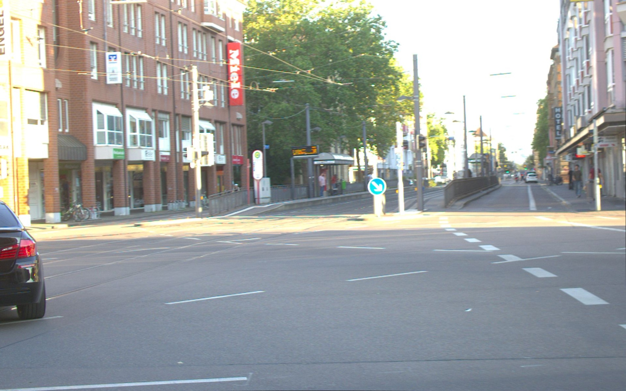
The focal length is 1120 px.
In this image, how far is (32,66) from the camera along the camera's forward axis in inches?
2104

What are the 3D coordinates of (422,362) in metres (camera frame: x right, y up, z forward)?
(0.92, -1.40, 9.20)

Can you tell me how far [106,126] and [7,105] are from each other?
1273 cm

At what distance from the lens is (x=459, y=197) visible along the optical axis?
5121 cm

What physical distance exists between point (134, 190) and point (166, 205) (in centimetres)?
653

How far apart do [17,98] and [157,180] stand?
20.9 meters

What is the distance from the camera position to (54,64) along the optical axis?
185 feet

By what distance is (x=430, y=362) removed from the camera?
9101mm

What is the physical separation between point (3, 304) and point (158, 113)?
198ft

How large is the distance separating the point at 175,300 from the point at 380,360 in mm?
6005

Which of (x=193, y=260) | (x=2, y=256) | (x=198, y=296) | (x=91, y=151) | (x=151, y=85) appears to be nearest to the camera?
(x=2, y=256)

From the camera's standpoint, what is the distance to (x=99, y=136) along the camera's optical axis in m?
61.3

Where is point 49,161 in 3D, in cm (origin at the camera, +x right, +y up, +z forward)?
(-1353, 157, 5771)

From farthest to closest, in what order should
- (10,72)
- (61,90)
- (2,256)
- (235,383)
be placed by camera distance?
(61,90)
(10,72)
(2,256)
(235,383)

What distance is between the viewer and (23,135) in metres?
52.2

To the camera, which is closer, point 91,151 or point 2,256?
point 2,256

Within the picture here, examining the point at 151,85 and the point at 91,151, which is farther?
the point at 151,85

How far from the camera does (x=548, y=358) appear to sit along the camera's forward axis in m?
9.12

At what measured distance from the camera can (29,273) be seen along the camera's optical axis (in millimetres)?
11398

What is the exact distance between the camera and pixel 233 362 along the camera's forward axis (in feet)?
31.5

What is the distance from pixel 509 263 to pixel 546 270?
1594mm

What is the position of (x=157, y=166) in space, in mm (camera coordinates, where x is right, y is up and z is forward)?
(-9720, 1587, 71015)

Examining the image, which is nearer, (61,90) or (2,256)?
(2,256)
